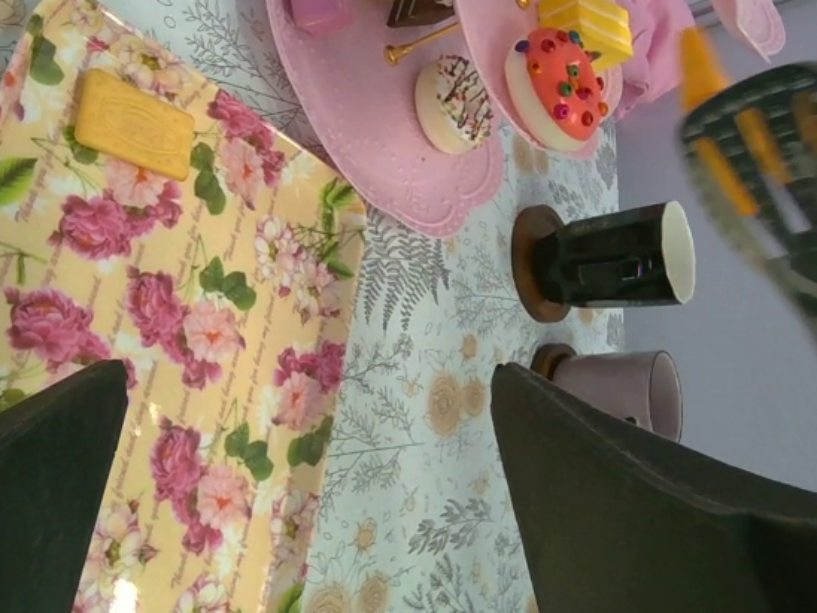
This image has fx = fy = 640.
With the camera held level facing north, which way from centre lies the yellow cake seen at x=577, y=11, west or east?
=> east
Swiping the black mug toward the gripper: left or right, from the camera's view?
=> left
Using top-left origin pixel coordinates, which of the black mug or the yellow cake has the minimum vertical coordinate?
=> the yellow cake
